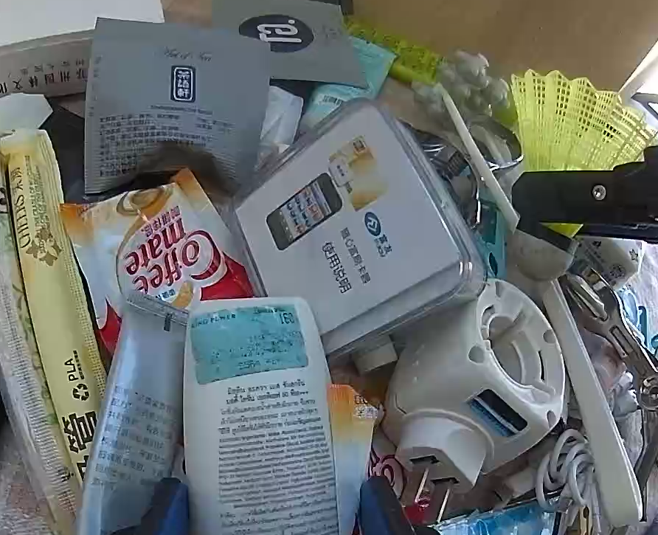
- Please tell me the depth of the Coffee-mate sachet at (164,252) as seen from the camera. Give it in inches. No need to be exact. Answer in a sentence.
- Its depth is about 6 inches.
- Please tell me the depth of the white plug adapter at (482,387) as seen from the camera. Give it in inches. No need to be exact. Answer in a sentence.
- Its depth is about 5 inches.
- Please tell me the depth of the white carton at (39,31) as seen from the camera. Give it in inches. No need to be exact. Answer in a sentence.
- Its depth is about 6 inches.
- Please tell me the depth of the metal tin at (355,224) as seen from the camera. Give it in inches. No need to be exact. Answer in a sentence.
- Its depth is about 6 inches.
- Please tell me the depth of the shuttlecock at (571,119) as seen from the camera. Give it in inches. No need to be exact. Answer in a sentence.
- Its depth is about 6 inches.
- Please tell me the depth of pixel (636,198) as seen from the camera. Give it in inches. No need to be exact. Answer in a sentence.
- Its depth is about 5 inches.
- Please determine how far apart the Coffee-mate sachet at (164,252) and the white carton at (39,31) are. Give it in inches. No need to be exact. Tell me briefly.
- Approximately 5 inches.
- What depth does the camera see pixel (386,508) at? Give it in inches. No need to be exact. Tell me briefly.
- Roughly 4 inches.
